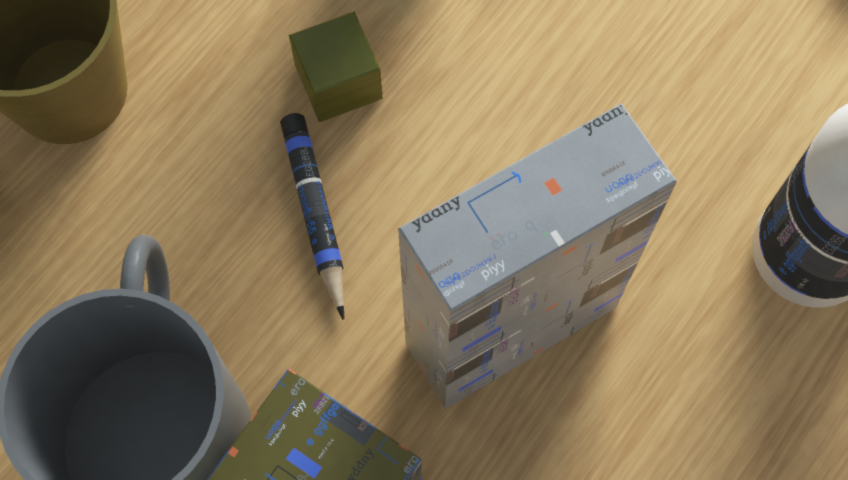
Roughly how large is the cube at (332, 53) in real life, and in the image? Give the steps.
Real span ≈ 4.7 cm
Endpoints: (321, 23), (353, 109)
Apparent span = √((353 − 321)² + (109 − 23)²) = 92 px
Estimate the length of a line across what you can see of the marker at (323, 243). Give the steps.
Real span ≈ 10.8 cm
Endpoints: (291, 114), (343, 319)
Apparent span = √((343 − 291)² + (319 − 114)²) = 211 px
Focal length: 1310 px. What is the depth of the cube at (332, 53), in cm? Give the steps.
Distance = focal length × real span ÷ apparent span = 1310 × 4.7 ÷ 92 = 66.9 cm
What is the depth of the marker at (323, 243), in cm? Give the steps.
Distance = focal length × real span ÷ apparent span = 1310 × 10.8 ÷ 211 = 67.1 cm
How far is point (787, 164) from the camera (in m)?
0.662
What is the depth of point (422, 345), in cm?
57.8
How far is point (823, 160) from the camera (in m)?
0.537
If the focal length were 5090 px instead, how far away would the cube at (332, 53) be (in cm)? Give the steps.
Distance = focal length × real span ÷ apparent span = 5090 × 4.7 ÷ 92 = 260.0 cm
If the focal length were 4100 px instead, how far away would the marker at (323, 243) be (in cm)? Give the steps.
Distance = focal length × real span ÷ apparent span = 4100 × 10.8 ÷ 211 = 209.9 cm
